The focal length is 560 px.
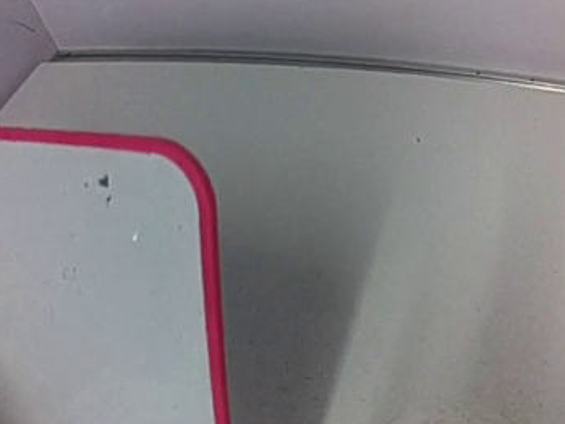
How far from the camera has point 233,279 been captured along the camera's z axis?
491 millimetres

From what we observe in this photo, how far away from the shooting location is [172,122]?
65.4cm

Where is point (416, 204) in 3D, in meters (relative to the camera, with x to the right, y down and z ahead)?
(0.121, -0.007, 0.492)

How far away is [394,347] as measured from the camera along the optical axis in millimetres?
414

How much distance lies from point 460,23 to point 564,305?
1.086ft

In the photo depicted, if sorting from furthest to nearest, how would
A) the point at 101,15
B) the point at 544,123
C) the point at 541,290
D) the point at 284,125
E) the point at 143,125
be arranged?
the point at 101,15 > the point at 143,125 > the point at 284,125 > the point at 544,123 > the point at 541,290

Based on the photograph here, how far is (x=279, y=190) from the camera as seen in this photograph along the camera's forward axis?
54.3 cm

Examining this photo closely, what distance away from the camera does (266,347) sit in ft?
1.449

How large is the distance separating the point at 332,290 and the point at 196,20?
453 mm

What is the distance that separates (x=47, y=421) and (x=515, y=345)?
32.8 cm

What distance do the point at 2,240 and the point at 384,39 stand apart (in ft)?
1.680

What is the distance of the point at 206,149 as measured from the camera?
23.92 inches

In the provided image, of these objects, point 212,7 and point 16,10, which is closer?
point 212,7

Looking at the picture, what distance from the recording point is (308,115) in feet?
1.970

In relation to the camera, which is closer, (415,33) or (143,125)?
(415,33)

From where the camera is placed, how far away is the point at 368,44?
64.7 cm

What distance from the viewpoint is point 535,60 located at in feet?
1.840

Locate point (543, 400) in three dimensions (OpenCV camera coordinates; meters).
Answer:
(0.186, 0.136, 0.355)

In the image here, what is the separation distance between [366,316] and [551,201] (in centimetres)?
19.7

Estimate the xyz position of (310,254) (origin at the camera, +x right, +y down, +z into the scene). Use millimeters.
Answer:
(24, 38, 487)

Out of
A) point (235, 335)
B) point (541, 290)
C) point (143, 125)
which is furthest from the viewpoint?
point (143, 125)

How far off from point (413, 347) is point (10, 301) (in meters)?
0.288

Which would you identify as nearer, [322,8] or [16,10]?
[322,8]
